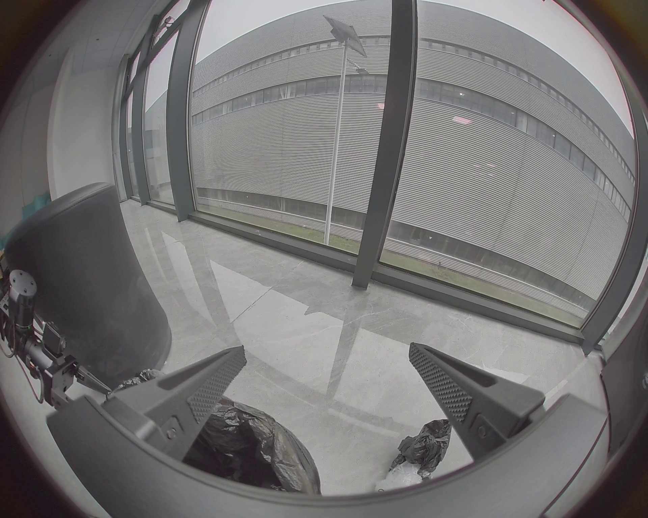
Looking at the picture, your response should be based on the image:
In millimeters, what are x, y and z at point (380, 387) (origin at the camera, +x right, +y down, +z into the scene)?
(133, 305, 350)

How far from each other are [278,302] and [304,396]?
30.3 cm

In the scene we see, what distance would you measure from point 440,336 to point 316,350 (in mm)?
391

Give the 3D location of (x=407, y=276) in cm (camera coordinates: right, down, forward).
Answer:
(32.5, 6.4, 65.0)

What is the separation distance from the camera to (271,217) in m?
0.881

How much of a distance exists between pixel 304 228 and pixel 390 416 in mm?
771

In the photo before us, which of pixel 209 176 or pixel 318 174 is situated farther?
pixel 209 176

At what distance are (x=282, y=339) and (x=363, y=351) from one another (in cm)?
22.2

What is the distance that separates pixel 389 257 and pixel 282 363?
542 mm

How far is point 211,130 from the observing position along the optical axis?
2.574ft

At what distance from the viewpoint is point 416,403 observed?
1.036 ft

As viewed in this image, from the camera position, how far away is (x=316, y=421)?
28.1 centimetres

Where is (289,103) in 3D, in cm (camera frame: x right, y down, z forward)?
(-15.2, -65.6, 57.2)

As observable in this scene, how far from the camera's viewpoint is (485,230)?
47.4cm

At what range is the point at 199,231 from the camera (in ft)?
3.202

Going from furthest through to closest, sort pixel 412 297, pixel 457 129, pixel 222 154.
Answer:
pixel 222 154 > pixel 412 297 > pixel 457 129

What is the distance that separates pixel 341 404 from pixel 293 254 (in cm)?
63.3

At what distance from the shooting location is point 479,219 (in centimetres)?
47.1

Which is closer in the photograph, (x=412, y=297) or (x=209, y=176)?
(x=412, y=297)

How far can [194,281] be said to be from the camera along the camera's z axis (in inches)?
23.33

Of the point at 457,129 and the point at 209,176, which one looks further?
the point at 209,176

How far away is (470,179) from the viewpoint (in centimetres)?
43.3

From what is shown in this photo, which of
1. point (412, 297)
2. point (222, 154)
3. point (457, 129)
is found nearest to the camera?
point (457, 129)
